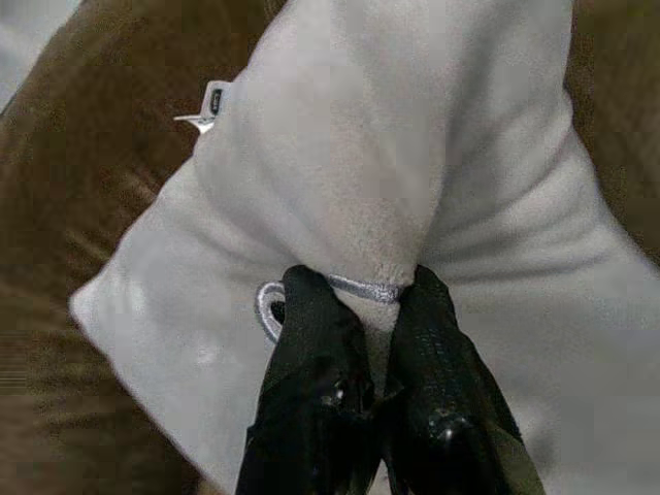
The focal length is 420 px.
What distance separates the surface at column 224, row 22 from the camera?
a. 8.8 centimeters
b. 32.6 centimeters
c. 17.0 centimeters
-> b.
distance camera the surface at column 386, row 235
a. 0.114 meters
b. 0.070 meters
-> b.
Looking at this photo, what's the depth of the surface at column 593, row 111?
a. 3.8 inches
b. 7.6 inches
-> b.
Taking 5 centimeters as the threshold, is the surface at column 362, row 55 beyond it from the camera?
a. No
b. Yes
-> b.
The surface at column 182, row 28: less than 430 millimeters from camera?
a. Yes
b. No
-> a.
